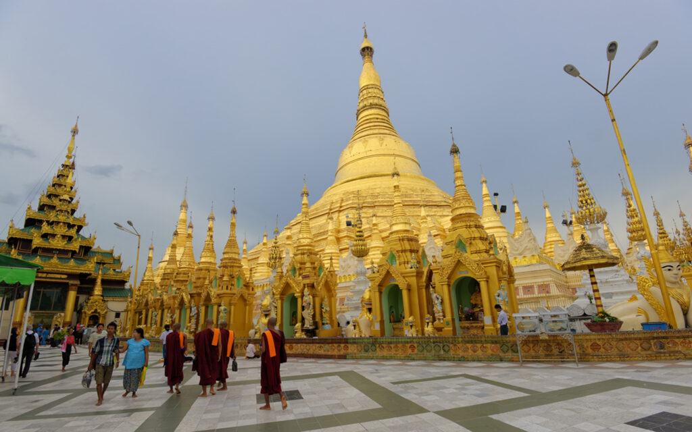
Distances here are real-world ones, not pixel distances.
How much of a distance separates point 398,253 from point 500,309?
4.75 metres

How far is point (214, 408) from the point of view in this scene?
5500 mm

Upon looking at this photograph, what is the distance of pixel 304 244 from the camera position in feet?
59.2

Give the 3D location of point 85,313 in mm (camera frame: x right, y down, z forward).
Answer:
(-23962, 8982, 33406)

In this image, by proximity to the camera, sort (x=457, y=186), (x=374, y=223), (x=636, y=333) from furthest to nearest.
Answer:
1. (x=374, y=223)
2. (x=457, y=186)
3. (x=636, y=333)

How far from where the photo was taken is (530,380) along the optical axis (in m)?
6.73

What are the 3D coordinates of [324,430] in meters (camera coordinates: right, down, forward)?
(-0.25, 2.50, 4.23)

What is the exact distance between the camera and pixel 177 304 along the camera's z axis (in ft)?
77.9

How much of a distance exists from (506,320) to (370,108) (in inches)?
1389

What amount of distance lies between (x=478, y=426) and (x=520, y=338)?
18.9 feet

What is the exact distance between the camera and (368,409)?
5094 millimetres

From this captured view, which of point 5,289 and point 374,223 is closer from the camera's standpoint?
point 5,289

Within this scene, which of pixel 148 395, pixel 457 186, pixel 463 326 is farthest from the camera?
pixel 457 186

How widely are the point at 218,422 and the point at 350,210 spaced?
2902 cm

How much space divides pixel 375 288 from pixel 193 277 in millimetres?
14230

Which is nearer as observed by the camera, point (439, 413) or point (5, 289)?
point (439, 413)

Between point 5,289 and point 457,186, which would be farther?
point 457,186

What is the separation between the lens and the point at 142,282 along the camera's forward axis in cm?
3575

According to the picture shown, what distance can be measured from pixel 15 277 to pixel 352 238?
23352 millimetres

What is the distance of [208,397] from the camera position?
639 centimetres

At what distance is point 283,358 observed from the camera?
5766 mm

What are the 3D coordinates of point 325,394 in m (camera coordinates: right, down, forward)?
(-0.35, 3.05, 6.21)

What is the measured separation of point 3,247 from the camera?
1300 inches
